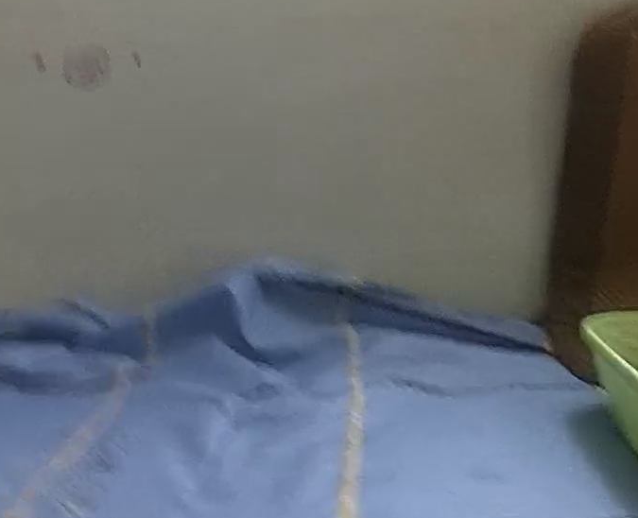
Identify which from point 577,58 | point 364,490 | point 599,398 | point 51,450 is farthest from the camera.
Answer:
point 577,58

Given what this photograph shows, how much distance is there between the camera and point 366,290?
529 mm

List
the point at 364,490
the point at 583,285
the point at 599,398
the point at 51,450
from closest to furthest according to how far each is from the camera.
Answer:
1. the point at 364,490
2. the point at 51,450
3. the point at 599,398
4. the point at 583,285

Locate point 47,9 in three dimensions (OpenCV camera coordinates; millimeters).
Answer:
(-211, -199, 492)

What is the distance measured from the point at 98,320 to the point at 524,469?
13.68 inches

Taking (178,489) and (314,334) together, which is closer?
(178,489)

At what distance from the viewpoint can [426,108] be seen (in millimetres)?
508

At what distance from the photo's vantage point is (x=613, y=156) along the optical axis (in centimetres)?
48.7

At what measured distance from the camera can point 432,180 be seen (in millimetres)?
520

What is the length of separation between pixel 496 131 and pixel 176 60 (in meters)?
0.241

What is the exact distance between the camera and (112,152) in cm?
51.8

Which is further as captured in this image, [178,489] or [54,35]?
[54,35]

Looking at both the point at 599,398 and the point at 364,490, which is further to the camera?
the point at 599,398

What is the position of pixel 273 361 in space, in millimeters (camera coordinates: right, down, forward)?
(-31, 68, 473)

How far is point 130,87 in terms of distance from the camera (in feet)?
1.663

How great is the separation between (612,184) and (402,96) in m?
0.168

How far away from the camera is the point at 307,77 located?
1.659 ft

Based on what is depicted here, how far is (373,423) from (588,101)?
0.285 m

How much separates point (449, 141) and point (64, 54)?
0.979 feet

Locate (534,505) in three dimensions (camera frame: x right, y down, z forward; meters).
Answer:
(0.094, 0.107, 0.284)

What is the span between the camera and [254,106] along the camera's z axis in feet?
1.674

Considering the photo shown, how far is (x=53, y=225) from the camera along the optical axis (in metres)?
0.530

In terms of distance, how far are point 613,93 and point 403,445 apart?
0.305 metres
